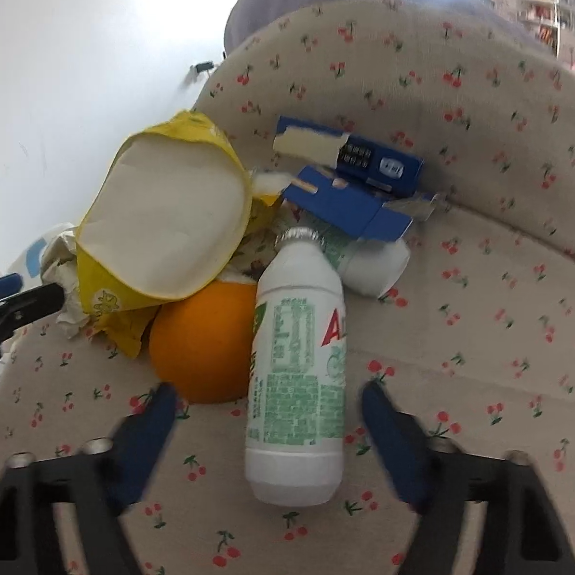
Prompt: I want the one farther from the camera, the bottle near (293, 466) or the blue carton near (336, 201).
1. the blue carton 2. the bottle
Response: 1. the blue carton

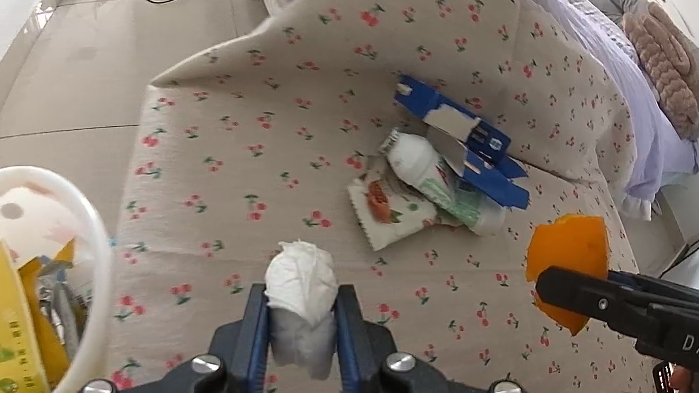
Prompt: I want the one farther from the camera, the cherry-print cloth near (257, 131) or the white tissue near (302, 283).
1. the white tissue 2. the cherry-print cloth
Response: 2. the cherry-print cloth

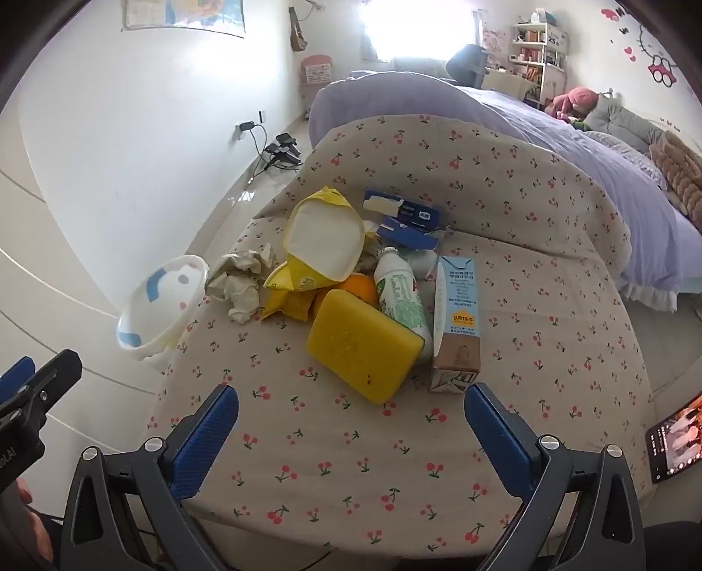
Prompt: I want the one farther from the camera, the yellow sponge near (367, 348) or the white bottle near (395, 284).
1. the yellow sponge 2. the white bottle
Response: 2. the white bottle

